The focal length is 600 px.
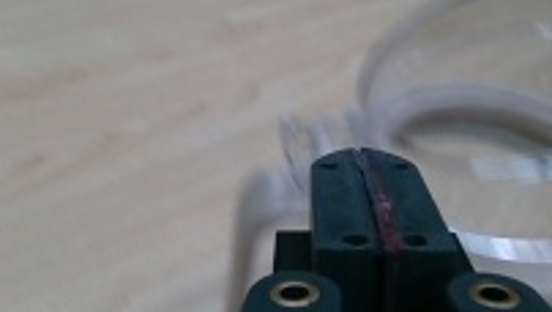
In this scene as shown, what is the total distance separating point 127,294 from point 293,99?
0.149m

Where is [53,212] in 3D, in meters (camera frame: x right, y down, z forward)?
(-0.093, 0.024, 0.252)

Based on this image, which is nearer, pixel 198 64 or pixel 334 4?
pixel 198 64

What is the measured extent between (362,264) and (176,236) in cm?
17.6

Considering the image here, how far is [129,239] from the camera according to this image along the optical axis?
0.244 m

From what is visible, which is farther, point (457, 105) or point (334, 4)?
point (334, 4)

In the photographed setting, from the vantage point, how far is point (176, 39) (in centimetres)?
36.9

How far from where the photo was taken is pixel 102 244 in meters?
0.240

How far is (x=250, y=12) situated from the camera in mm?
405

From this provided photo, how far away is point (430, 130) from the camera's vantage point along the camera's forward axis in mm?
163

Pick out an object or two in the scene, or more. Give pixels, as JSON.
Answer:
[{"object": "cup", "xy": [526, 143]}]

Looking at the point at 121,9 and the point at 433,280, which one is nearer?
the point at 433,280

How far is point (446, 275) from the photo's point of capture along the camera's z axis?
0.077 m

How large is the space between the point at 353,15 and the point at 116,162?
0.213 metres

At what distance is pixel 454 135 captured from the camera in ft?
0.538

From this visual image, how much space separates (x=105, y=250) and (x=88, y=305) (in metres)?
0.027

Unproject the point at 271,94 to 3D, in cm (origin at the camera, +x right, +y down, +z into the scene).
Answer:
(-0.2, -3.4, 33.2)

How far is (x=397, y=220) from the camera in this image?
0.087 metres
